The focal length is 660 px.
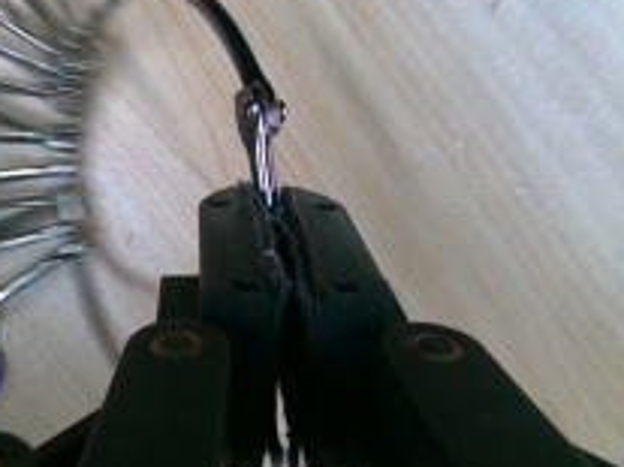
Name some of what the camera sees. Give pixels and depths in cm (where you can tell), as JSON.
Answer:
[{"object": "counter", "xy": [604, 85], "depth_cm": 18.3}, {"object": "big key ring", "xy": [221, 16]}]

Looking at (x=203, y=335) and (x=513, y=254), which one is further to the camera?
(x=513, y=254)

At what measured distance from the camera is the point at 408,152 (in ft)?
0.60

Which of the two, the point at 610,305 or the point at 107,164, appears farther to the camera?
the point at 610,305

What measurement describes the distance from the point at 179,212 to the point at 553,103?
10.4cm

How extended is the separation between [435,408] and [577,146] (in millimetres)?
140

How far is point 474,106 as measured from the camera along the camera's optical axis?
0.18m

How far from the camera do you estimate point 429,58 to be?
177 mm

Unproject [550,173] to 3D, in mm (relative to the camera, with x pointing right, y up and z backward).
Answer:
(63, 16, -188)

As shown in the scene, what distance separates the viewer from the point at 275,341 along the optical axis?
8.2 cm

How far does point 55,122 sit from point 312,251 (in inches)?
4.33

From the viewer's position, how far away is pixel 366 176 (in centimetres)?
18.3

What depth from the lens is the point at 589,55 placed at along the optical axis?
7.12 inches

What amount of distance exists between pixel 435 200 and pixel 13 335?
127 millimetres

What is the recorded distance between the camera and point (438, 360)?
0.242 ft

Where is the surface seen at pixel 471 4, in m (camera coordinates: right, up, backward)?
(0.040, 0.059, -0.174)

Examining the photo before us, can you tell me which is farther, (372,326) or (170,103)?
(170,103)

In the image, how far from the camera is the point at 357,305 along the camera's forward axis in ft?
0.26
